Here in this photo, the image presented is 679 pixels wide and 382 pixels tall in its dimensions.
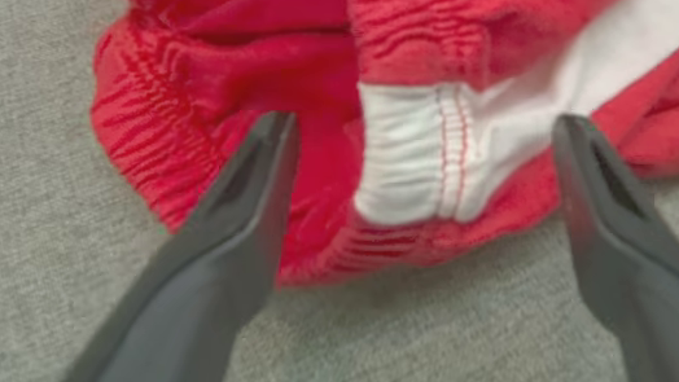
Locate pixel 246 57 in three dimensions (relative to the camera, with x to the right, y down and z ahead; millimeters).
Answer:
(-20, -29, 136)

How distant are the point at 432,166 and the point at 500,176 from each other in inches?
0.69

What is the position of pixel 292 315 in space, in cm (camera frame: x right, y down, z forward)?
(-0.9, 2.4, 13.0)

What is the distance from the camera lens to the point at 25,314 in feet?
0.437

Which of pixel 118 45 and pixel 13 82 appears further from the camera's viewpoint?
pixel 13 82

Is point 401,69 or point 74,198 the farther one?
point 74,198

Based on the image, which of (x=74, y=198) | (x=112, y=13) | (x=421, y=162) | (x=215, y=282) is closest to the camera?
(x=215, y=282)

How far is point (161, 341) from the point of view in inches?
2.77

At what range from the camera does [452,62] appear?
0.096 metres

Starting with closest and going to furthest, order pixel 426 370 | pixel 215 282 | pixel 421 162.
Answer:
pixel 215 282 → pixel 421 162 → pixel 426 370

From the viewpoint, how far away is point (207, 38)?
0.456ft

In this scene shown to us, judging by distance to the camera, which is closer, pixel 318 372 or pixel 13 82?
pixel 318 372

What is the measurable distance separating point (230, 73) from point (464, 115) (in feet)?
0.192

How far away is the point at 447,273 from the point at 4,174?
101 mm

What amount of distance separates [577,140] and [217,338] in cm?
5.9

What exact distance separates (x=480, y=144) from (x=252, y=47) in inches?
2.30

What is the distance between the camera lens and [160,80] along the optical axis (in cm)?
14.2

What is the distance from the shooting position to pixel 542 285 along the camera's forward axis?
0.132 metres

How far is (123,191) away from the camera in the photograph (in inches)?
5.76

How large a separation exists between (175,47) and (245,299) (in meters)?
0.073

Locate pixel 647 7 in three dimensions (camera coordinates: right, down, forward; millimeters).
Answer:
(64, -38, 123)

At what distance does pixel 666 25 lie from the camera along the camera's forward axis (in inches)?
4.91

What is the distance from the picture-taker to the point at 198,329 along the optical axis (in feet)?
0.242
